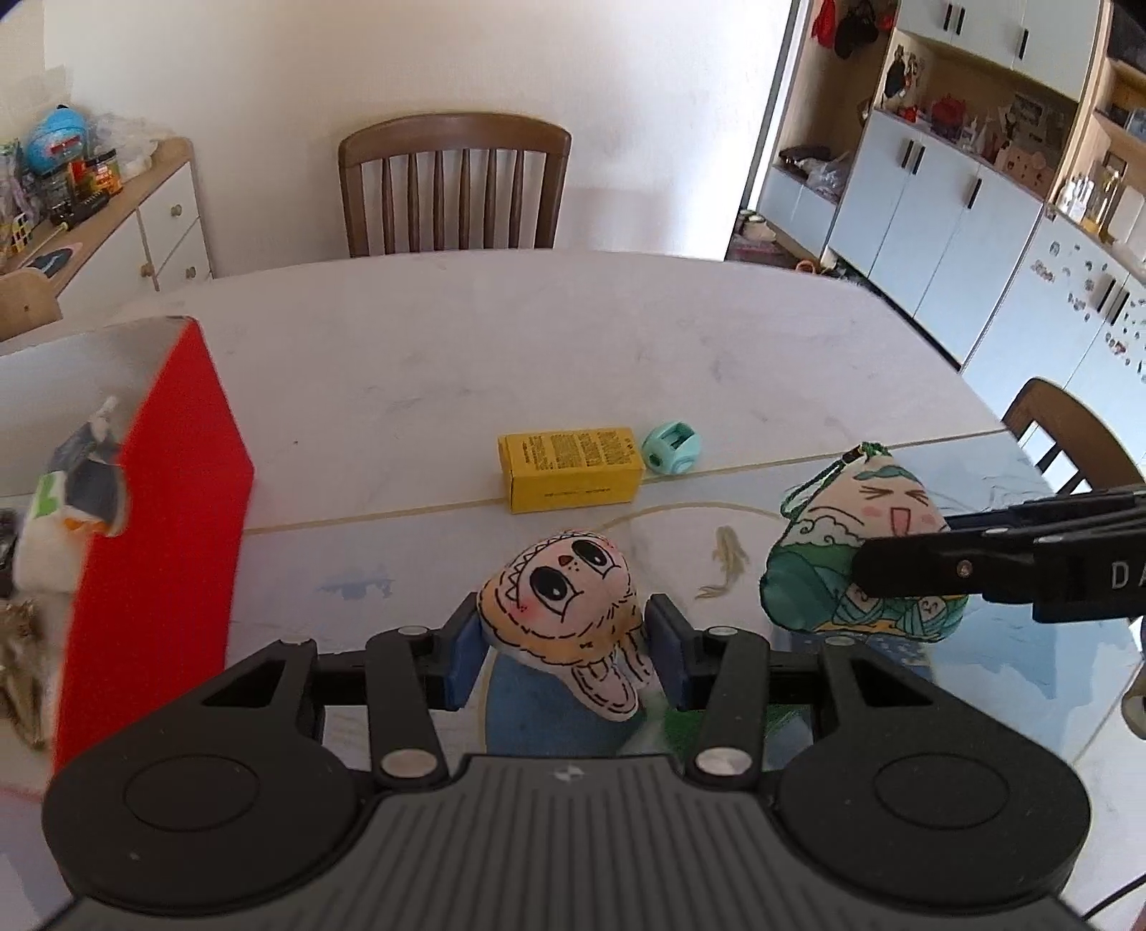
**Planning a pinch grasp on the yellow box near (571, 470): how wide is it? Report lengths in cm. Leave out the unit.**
4.1

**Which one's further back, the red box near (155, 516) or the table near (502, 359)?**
table

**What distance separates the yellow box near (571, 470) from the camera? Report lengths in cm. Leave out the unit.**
26.9

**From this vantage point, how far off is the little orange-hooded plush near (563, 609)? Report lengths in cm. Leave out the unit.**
13.6

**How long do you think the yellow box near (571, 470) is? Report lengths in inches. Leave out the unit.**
2.8

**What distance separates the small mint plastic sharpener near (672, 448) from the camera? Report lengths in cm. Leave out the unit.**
30.5

